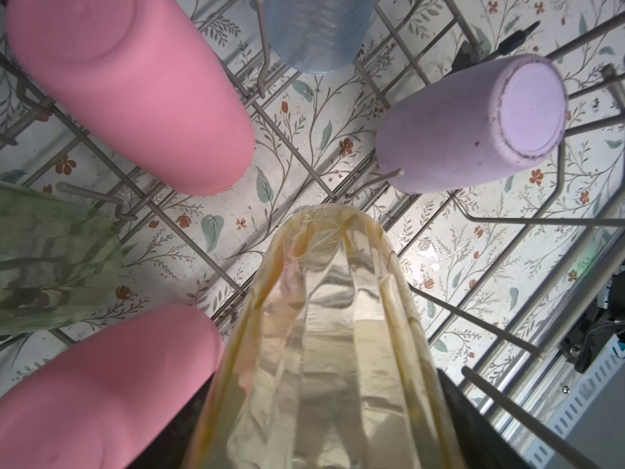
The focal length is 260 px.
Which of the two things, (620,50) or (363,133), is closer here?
(363,133)

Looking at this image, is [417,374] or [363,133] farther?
[363,133]

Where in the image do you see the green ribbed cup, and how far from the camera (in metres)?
(24, 260), 0.135 metres

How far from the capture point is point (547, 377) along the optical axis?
31.4cm

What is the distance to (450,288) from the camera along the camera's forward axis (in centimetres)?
29.0

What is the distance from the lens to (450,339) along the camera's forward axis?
0.962 ft

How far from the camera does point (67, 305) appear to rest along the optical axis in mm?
166

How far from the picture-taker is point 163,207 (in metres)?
0.241

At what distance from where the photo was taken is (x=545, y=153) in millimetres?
132

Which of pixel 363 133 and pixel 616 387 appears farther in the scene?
pixel 616 387

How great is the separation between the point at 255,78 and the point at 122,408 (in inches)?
9.62

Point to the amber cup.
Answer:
[336, 344]

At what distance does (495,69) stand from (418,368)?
13.9cm

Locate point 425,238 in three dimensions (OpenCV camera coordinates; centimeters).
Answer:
(12.5, 0.5, 28.2)

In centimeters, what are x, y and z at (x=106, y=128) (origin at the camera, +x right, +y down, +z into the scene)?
(-8.9, -4.3, 12.0)

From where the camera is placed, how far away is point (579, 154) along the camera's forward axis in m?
0.307

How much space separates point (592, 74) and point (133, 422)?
528mm

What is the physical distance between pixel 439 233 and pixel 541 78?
6.92 inches

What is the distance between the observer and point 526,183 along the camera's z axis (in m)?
0.297
